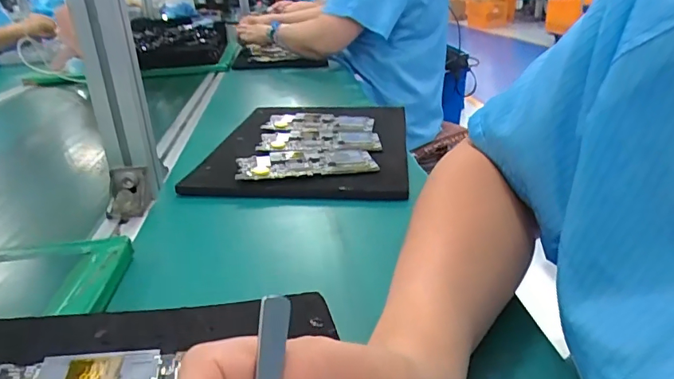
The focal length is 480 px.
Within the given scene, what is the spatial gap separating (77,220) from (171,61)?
606 mm

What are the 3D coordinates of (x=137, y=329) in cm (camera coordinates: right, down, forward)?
(-12.3, 8.6, 29.7)

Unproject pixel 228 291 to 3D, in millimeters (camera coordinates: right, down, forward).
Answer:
(-110, 103, 486)

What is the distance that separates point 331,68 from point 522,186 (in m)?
0.946

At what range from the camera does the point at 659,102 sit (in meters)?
0.210

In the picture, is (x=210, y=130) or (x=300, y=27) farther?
(x=300, y=27)

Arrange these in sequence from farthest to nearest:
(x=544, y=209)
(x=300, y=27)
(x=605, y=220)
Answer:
(x=300, y=27) → (x=544, y=209) → (x=605, y=220)

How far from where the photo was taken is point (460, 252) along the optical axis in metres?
0.304

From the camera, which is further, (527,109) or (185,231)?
(185,231)

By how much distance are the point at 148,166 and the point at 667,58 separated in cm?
45.6

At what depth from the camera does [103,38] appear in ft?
1.496

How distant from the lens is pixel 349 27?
118.9 cm

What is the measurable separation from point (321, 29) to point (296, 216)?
2.573 ft

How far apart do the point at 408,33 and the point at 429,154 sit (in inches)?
12.51

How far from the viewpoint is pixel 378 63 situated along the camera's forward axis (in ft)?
3.982

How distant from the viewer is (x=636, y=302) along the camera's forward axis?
222 millimetres

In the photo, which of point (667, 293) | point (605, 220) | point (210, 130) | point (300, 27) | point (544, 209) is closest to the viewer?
point (667, 293)

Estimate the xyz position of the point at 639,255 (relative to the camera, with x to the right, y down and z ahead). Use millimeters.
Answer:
(142, 31, 225)

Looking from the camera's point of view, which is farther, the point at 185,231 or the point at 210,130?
the point at 210,130

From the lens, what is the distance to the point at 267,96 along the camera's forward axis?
1.114m

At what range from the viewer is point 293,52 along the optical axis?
1.291 metres

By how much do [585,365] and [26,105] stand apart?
1460 mm

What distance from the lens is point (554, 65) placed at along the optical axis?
0.293 meters
